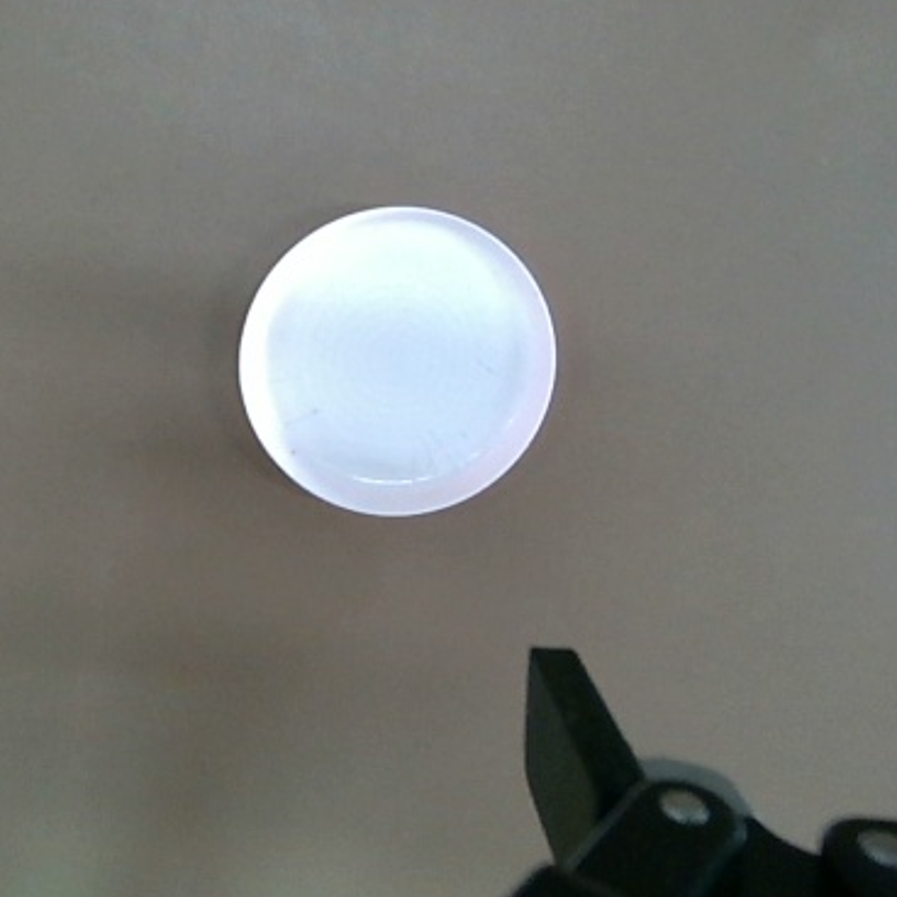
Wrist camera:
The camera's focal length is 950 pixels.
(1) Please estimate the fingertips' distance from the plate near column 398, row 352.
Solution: ~0.411 m
